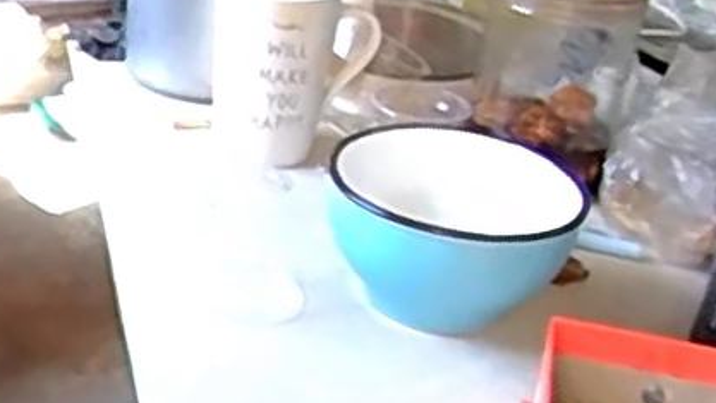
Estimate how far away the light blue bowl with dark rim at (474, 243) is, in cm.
62.2
